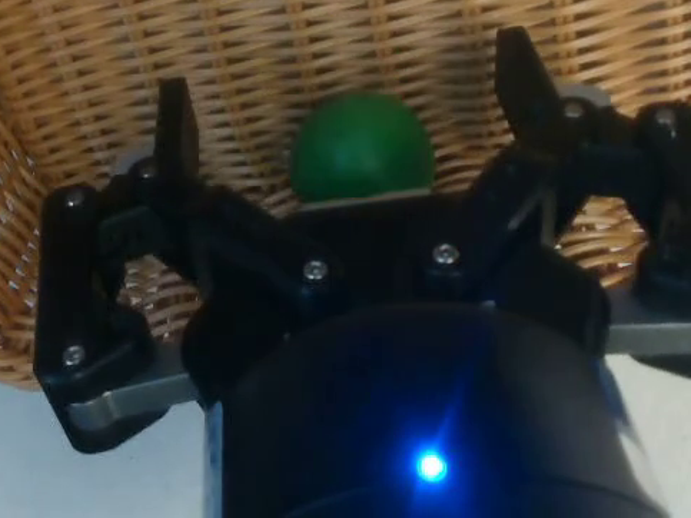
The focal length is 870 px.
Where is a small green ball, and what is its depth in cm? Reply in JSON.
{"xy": [362, 146], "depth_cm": 26.0}
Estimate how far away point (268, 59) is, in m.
0.279
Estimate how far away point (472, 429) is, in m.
0.106
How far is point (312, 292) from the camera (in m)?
0.135
